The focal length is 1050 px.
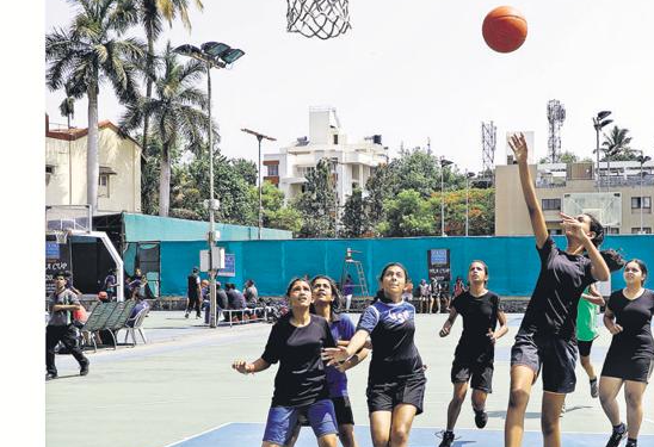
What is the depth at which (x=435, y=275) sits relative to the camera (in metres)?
35.6

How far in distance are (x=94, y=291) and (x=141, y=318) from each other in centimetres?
1661

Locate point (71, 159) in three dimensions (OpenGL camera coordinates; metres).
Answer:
(-12.53, 3.15, -51.18)

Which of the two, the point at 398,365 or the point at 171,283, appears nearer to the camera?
the point at 398,365

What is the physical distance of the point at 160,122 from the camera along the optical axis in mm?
50914

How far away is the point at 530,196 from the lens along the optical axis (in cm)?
772

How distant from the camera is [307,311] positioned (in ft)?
24.7

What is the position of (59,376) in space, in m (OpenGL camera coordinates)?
(-4.28, -2.44, -16.72)

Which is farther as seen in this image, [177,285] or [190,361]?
[177,285]

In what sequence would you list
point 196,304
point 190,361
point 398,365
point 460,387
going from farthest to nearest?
point 196,304 → point 190,361 → point 460,387 → point 398,365

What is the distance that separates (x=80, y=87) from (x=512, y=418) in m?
39.5

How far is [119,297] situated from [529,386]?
22.0m

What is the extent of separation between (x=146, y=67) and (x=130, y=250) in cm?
1307

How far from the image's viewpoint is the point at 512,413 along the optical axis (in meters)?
7.43

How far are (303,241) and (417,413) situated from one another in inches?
1129

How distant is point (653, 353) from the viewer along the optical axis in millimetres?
9644

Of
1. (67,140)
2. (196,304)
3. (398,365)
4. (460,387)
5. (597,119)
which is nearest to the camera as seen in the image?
(398,365)

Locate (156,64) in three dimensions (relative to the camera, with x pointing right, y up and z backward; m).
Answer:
(-8.40, 7.84, -51.60)

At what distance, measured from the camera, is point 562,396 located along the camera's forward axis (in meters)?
7.70

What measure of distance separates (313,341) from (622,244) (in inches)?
1109

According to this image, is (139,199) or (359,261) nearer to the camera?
(359,261)

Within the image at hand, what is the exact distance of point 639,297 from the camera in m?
9.69

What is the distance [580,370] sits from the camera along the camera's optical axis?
16574 mm
